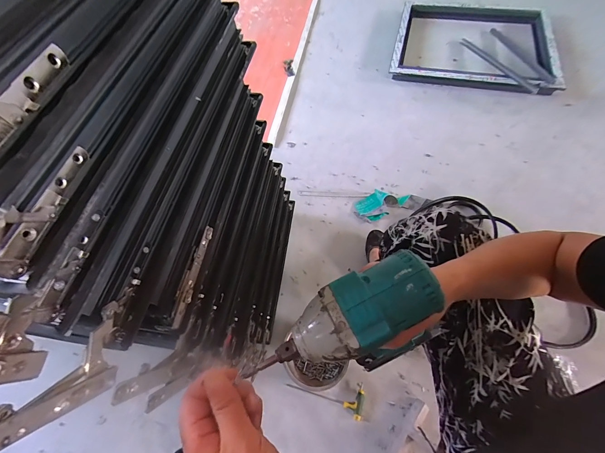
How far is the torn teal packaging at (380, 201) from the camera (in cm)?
103.8
